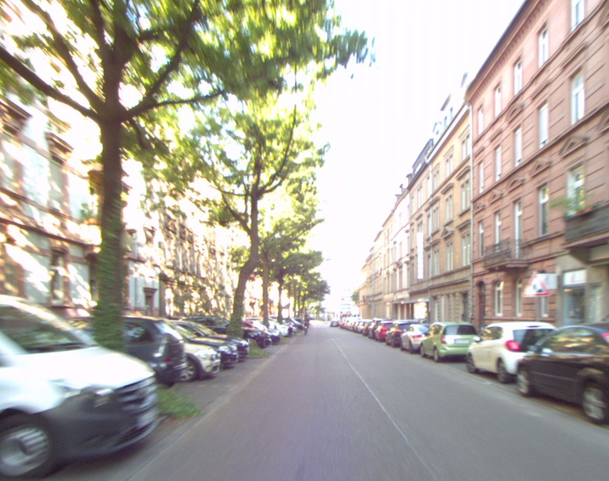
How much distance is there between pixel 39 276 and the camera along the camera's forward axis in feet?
61.8

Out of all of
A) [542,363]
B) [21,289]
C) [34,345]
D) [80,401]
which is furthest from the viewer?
[21,289]

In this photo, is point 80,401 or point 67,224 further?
point 67,224

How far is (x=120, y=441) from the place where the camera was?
15.9ft

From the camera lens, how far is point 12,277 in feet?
56.7

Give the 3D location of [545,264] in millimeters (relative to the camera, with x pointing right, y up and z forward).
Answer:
(10242, -1103, 20738)

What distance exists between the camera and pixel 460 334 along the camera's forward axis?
56.2 feet

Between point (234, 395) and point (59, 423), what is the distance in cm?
647

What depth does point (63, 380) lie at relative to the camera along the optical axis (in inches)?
210

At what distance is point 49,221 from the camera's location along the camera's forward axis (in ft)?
65.3

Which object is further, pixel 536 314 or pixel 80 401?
pixel 536 314

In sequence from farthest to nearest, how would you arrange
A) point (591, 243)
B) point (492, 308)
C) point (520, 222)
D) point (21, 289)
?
1. point (492, 308)
2. point (520, 222)
3. point (21, 289)
4. point (591, 243)

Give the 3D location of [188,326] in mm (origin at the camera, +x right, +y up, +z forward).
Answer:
(-4082, -3126, 17508)

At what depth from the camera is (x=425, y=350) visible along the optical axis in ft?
62.3

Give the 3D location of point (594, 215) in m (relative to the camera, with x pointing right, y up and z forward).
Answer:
(9.06, 0.69, 15.43)

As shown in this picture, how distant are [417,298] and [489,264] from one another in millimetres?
18569

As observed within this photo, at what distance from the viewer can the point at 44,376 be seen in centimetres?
483

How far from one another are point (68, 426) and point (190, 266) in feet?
123

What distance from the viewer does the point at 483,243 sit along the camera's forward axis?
29.8m

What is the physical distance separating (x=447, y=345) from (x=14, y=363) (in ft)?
47.5

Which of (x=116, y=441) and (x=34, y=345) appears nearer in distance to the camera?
(x=116, y=441)

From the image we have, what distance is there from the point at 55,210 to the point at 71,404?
1816cm

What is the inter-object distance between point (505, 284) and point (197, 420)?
21.1 metres
